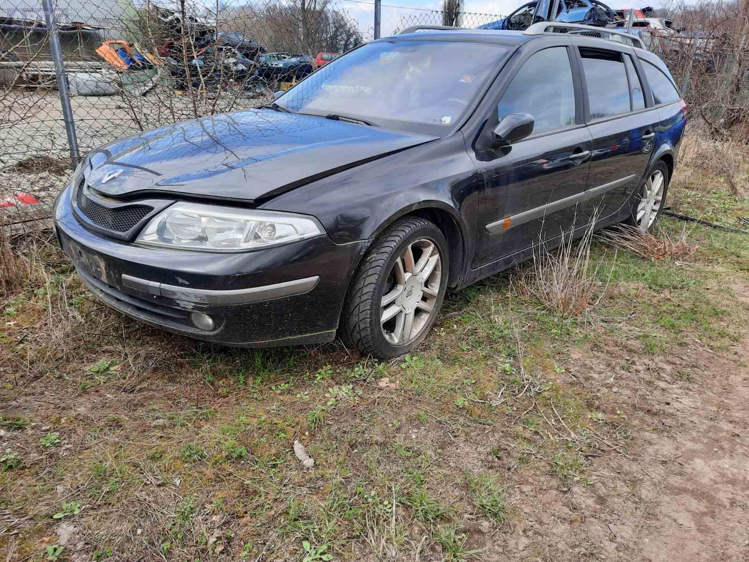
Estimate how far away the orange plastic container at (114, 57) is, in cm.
413.7
